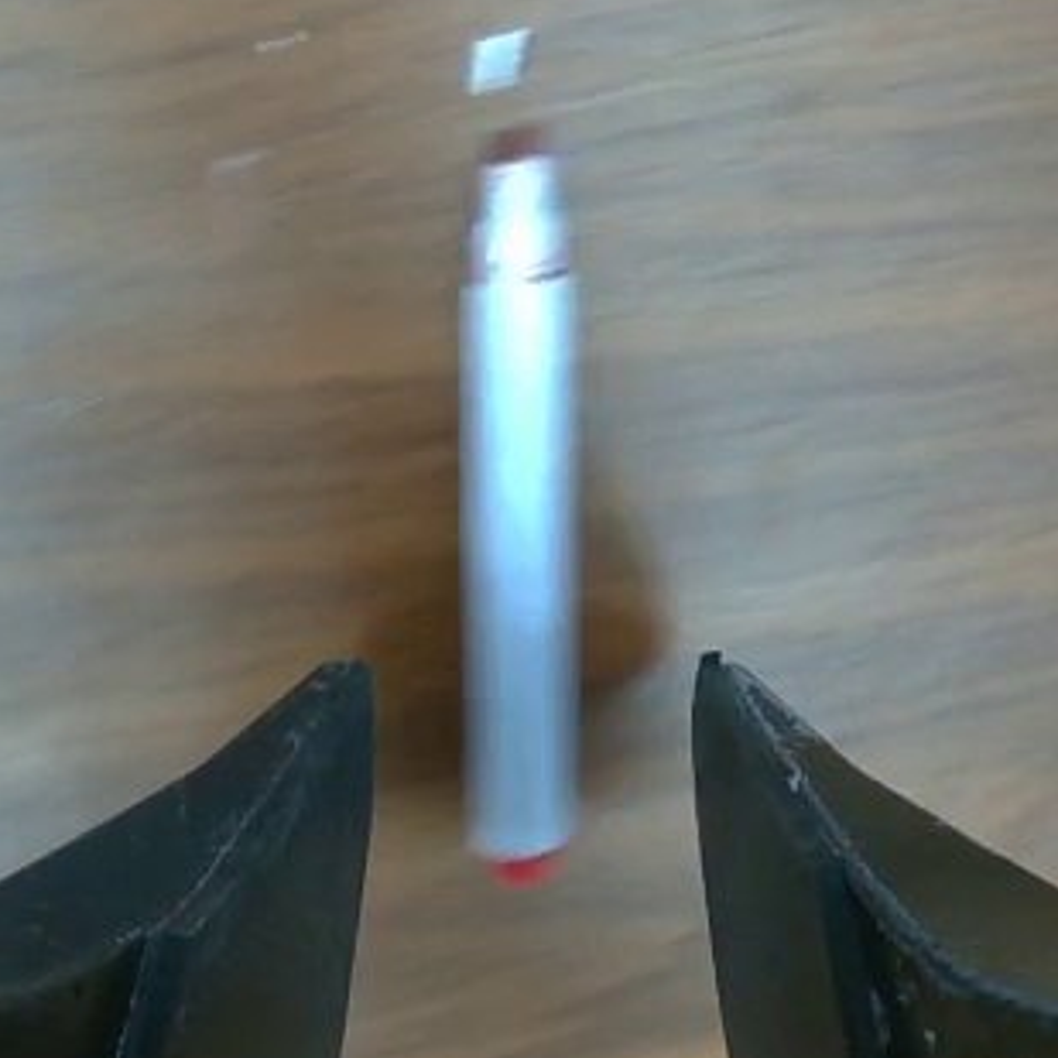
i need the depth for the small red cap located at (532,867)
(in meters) Depth: 0.168 meters.
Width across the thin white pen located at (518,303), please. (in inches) It measures about 0.5 inches.
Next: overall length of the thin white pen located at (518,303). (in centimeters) I make the thin white pen located at (518,303) about 9.0 centimeters.
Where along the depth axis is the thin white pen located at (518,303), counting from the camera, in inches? 5.8 inches or so.
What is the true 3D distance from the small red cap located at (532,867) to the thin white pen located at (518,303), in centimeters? About 7.0 centimeters.
